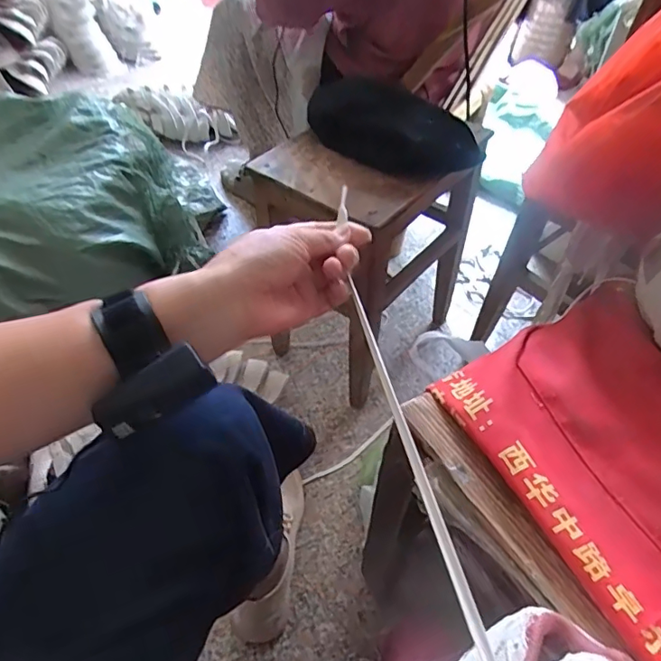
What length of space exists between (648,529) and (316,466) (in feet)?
1.994

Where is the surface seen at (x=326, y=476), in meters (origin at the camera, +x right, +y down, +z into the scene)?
(-0.007, 0.250, 0.902)

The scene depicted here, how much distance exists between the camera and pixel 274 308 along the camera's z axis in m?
0.376

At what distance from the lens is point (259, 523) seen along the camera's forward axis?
0.406 m

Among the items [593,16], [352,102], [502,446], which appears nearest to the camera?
[502,446]

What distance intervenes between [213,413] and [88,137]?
828 millimetres

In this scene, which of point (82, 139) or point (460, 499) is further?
point (82, 139)

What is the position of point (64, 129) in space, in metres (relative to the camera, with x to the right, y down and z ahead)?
(-0.504, -0.381, 1.000)

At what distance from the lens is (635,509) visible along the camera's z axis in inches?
14.83

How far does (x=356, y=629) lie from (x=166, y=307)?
0.615 m

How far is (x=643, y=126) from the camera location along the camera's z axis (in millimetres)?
442

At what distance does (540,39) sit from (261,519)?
2.233 m

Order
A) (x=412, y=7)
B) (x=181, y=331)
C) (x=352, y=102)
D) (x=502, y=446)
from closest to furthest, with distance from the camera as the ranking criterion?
(x=181, y=331)
(x=502, y=446)
(x=352, y=102)
(x=412, y=7)

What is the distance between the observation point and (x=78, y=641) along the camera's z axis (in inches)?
13.84

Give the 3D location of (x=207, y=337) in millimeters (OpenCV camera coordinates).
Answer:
(-83, 5, 353)

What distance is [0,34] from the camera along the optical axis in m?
1.630

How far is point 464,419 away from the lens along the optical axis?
1.362 ft

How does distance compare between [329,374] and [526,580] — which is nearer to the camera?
[526,580]

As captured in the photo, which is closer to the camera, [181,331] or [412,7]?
[181,331]

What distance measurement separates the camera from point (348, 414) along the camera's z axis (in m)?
0.971

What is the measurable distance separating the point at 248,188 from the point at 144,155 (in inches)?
13.12

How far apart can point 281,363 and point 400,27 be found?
656 millimetres

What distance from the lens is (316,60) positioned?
3.273 feet
